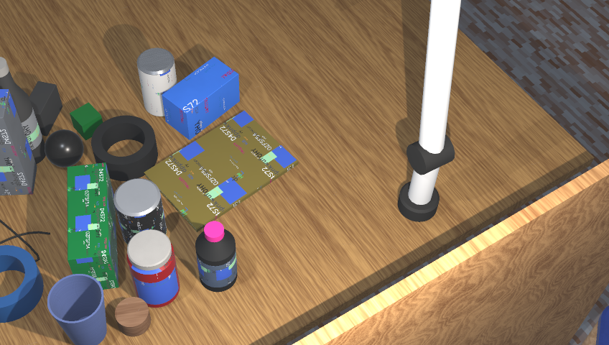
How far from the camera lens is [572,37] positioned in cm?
271.2

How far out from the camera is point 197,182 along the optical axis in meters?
1.48

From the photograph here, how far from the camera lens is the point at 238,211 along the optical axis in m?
1.46

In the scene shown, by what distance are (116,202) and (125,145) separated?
0.754 ft

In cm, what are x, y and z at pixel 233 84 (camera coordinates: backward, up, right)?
(-155.3, 16.2, -13.2)

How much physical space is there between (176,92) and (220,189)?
0.20 m

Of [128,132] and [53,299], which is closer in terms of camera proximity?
[53,299]

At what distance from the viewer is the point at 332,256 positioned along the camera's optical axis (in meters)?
1.41

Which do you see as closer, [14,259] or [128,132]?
[14,259]

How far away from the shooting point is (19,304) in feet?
4.25

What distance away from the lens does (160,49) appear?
59.62 inches

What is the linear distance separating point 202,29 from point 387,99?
41.0cm

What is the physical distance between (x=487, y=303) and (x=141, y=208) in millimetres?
556

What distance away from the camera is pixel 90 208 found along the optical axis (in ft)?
4.36

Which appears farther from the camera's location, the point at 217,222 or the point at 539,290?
the point at 539,290

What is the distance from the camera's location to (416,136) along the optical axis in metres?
1.57

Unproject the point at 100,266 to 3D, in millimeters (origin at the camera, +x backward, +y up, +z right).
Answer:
(-1302, -145, -315)
